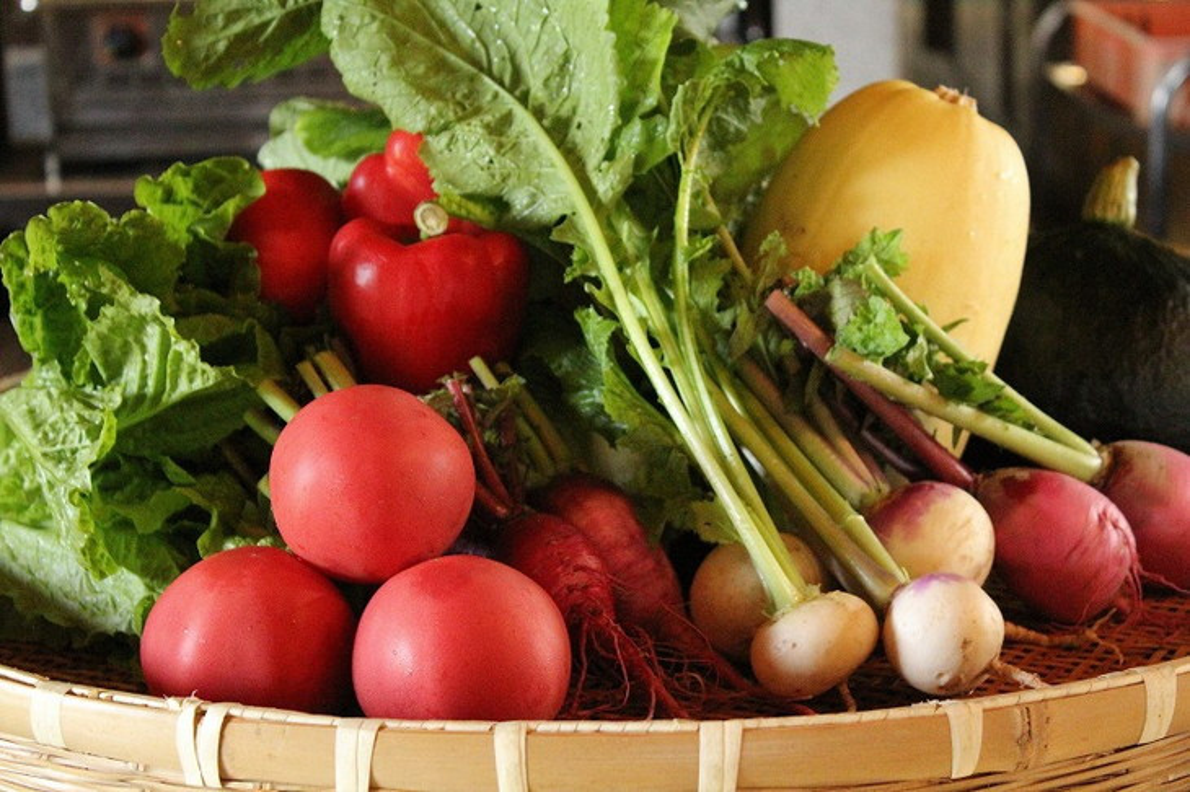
Query: Camera distance of the dark green squash, in m? Round it. Reply in plain English.
Result: The dark green squash has a depth from the camera of 0.98 m.
Query: I'd like the distance from the camera to the red bell pepper at (426, 300). Measure in m. Round it. Reply in plain English.
Result: The red bell pepper at (426, 300) sits 0.89 m from the camera.
Query: camera to the bright yellow gourd distance pls
Measure in m. Round it. Reply in plain English.
Result: Looking through the camera, the bright yellow gourd is about 0.94 m away.
Query: From this vantage point, how far off is the surface at (79, 639), in m? Round it. Reply in plain English.
Result: The distance between the lens and the surface at (79, 639) is 0.86 m.
Query: Would you say the surface at (651, 145) lies more than 2 m from where the camera is?
Result: no
Query: The surface at (458, 354): more than 1.2 m from the lens or not?
Result: no
